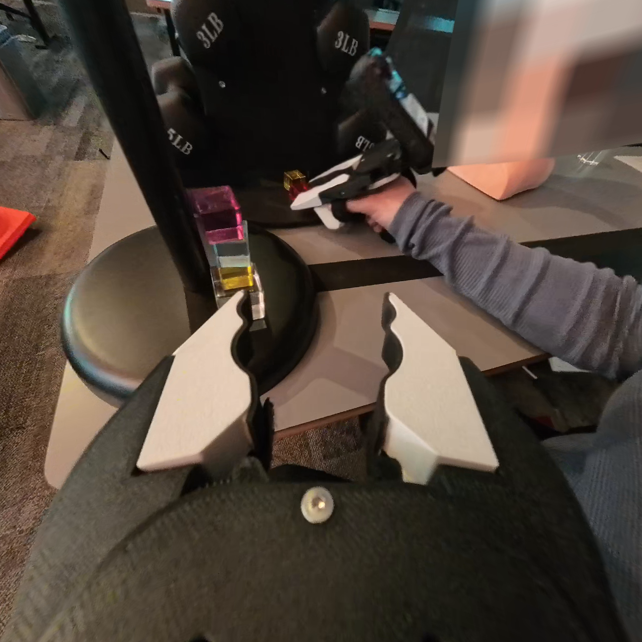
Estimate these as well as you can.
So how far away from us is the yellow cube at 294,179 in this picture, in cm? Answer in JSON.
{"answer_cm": 42.2}
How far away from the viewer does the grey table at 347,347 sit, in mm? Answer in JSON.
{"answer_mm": 290}
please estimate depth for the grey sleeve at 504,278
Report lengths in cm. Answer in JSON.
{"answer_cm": 29.4}
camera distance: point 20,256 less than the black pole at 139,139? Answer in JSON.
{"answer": false}
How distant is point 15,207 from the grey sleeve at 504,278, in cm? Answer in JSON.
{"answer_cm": 206.2}
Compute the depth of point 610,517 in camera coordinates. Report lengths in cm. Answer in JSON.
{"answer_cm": 17.9}
